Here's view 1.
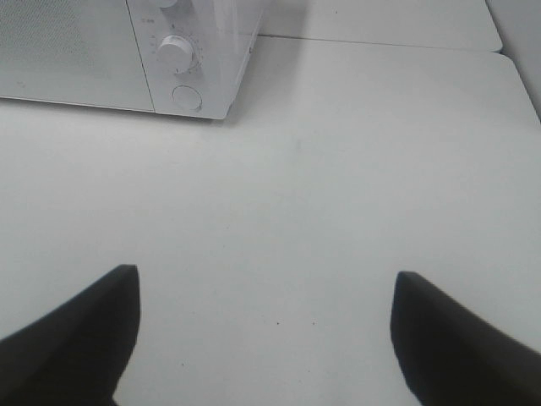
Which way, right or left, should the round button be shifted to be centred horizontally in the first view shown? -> right
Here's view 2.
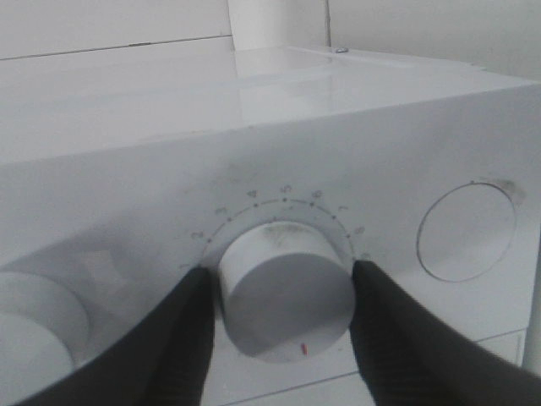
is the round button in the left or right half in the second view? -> right
